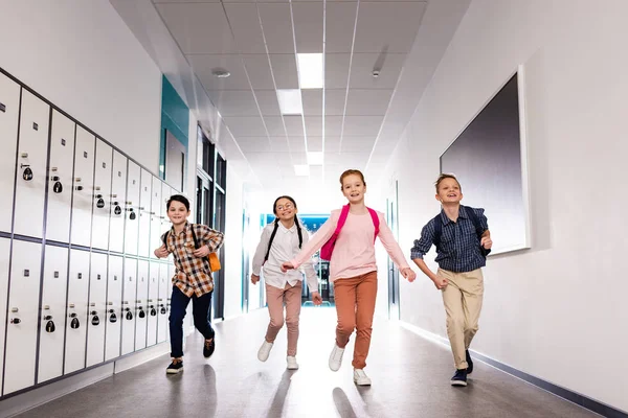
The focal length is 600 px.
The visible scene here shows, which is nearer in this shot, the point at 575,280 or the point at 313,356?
the point at 575,280

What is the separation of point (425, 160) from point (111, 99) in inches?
159

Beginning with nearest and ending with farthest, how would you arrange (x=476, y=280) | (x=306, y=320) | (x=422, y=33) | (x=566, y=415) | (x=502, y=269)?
1. (x=566, y=415)
2. (x=476, y=280)
3. (x=502, y=269)
4. (x=422, y=33)
5. (x=306, y=320)

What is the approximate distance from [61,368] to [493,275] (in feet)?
9.86

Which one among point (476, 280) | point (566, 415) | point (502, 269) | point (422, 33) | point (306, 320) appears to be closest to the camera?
point (566, 415)

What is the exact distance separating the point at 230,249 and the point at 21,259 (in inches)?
380

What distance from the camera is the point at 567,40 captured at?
3.12 m

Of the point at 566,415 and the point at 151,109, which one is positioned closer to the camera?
the point at 566,415

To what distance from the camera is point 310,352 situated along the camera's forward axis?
5203mm

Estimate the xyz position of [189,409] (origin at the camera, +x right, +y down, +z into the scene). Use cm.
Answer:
(-58, 94, 281)

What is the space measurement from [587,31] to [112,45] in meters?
3.56

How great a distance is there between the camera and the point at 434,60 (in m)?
6.37

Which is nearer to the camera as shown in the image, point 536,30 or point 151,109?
point 536,30

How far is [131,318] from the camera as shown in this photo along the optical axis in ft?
14.9

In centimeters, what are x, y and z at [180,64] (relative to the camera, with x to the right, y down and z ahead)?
(-139, -151, 626)

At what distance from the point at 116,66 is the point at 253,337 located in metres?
3.63

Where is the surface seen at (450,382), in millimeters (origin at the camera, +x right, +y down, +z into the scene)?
(819, 1045, 3594)

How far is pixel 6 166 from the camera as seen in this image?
105 inches

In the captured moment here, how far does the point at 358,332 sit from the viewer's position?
3551mm

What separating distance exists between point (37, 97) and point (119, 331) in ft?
6.31

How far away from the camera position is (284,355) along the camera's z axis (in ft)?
16.5

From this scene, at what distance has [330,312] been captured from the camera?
46.6 ft

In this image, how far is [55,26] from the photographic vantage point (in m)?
3.78
